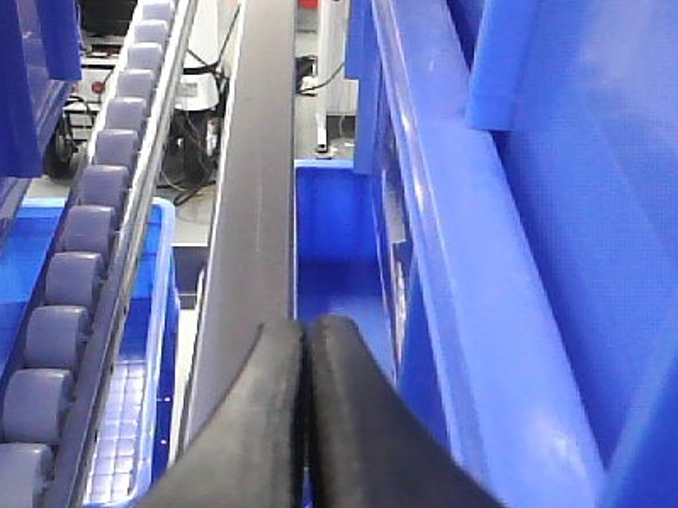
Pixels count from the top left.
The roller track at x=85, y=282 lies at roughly 40.9 centimeters from the camera.
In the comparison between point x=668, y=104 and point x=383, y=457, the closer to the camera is point x=383, y=457.
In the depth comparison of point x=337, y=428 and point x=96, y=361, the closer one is point x=337, y=428.
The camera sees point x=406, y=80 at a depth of 21.9 centimeters.
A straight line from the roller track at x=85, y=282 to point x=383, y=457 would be 35.0 centimeters long.
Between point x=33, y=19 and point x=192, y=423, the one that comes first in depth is point x=192, y=423.
